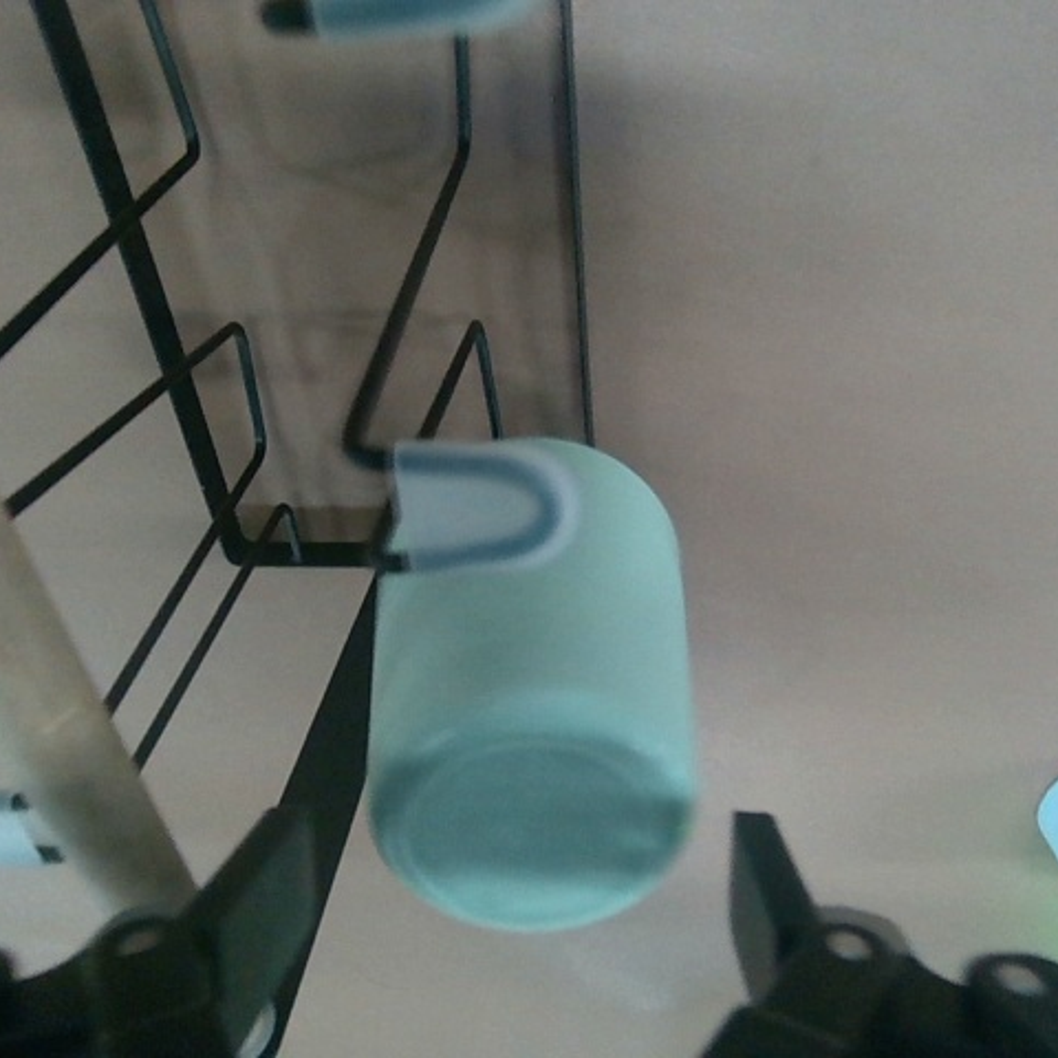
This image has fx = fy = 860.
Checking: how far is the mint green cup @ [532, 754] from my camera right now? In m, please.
0.14 metres
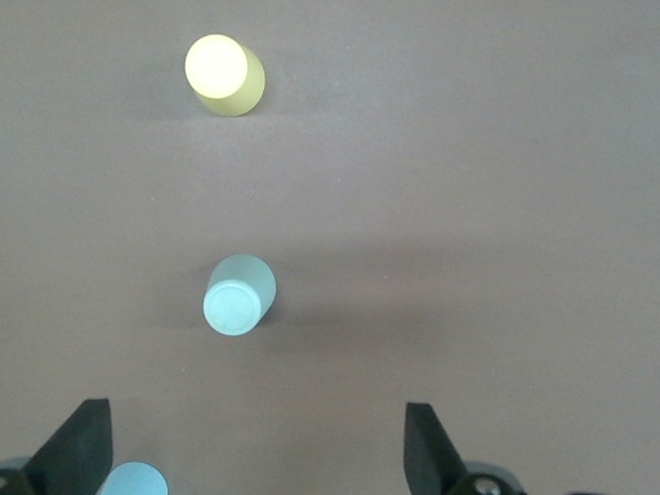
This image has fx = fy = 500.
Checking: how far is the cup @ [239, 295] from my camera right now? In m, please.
0.48 metres
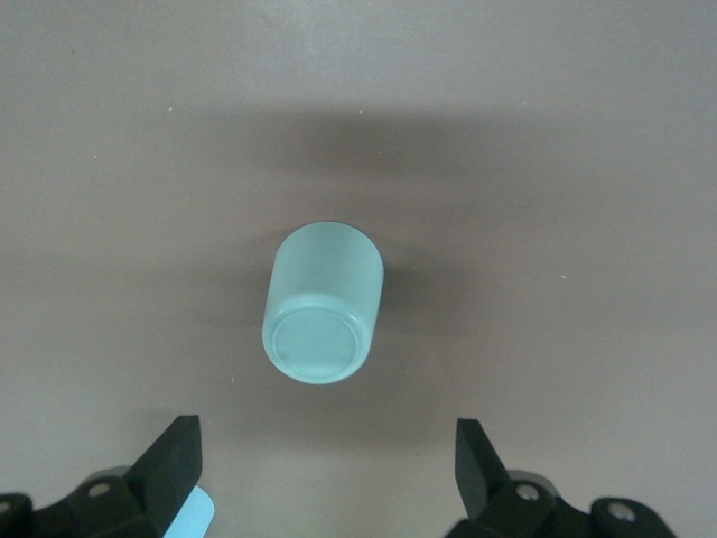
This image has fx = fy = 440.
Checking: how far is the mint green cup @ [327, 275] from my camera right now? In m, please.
0.23 metres
